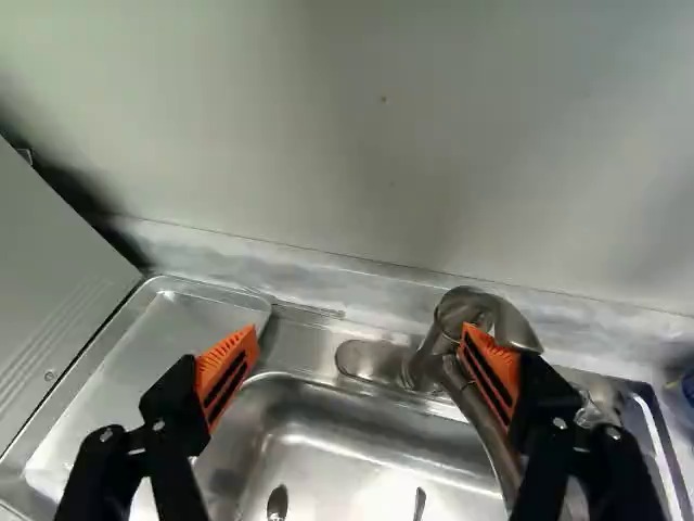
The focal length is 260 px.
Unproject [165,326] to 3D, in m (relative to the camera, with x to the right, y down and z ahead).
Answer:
(-0.299, 0.085, 0.402)

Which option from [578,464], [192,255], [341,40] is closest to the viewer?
[578,464]

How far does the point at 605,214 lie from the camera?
23.4cm

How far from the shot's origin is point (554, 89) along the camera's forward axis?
0.173 meters

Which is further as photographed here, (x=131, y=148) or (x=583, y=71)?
(x=131, y=148)

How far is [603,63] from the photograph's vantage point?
0.513ft

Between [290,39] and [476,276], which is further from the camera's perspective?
[476,276]

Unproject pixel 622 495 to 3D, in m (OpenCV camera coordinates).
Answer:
(0.086, 0.072, 0.078)

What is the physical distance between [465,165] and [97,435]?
0.940 feet

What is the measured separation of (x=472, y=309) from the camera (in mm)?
198

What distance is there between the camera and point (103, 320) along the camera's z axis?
37.2cm

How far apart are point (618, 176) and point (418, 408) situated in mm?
312

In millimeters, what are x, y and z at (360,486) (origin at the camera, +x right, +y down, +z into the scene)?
(7, 365, 436)

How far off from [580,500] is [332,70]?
0.533 m

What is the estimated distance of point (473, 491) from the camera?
41.9 cm

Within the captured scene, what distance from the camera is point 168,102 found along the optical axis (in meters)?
0.244

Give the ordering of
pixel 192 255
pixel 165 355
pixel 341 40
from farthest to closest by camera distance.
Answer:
pixel 192 255
pixel 165 355
pixel 341 40

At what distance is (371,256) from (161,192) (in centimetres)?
30.1

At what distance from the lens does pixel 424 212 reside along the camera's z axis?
27.9 cm

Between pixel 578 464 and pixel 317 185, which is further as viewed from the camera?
pixel 317 185

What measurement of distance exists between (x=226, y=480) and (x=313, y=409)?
0.148 m

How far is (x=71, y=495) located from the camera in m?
0.078

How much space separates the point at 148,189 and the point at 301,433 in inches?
18.20
